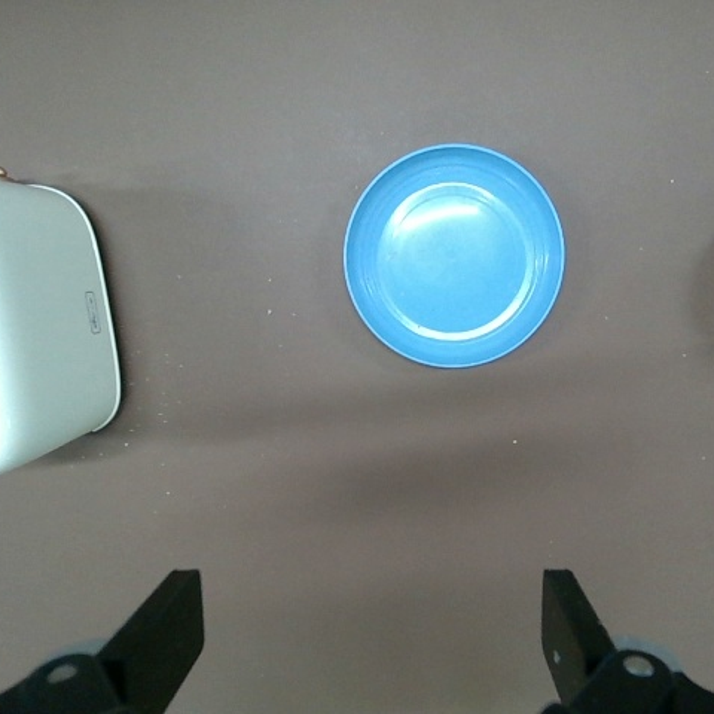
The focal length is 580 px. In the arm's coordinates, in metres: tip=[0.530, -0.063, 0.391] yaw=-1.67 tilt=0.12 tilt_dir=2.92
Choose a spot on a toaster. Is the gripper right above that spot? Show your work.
Toaster: at (24, 356)
Spot straight below the gripper: (405, 346)
Gap right in the picture ≈ -0.273 m
Gap up in the picture ≈ 0.022 m
Picture right, in the arm's axes = (cos(yaw), sin(yaw)) = (cos(-1.67), sin(-1.67)) = (-0.099, -0.995)
Picture up, in the arm's axes = (-sin(yaw), cos(yaw)) = (0.995, -0.099)
Move = gap right × picture right + gap up × picture up = -0.273 × (-0.099, -0.995) + 0.022 × (0.995, -0.099) = (0.049, 0.269) m
Goal = tip + move = (0.530, -0.063) + (0.049, 0.269) = (0.579, 0.206) m
Distance to move = √(0.049² + 0.269²) = 0.273 m
Lined up (within 0.02 m)? 0.273 ≥ 0.02, so no
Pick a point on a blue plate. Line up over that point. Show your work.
Blue plate: at (454, 252)
Spot straight below the gripper: (405, 346)
Gap right in the picture ≈ 0.048 m
Gap up in the picture ≈ 0.085 m
Picture right, in the arm's axes = (cos(yaw), sin(yaw)) = (cos(-1.67), sin(-1.67)) = (-0.099, -0.995)
Picture up, in the arm's axes = (-sin(yaw), cos(yaw)) = (0.995, -0.099)
Move = gap right × picture right + gap up × picture up = 0.048 × (-0.099, -0.995) + 0.085 × (0.995, -0.099) = (0.080, -0.056) m
Goal = tip + move = (0.530, -0.063) + (0.080, -0.056) = (0.610, -0.119) m
Distance to move = √(0.080² + (-0.056)²) = 0.098 m
Lined up before the move (within 0.02 m)? 0.098 ≥ 0.02, so no
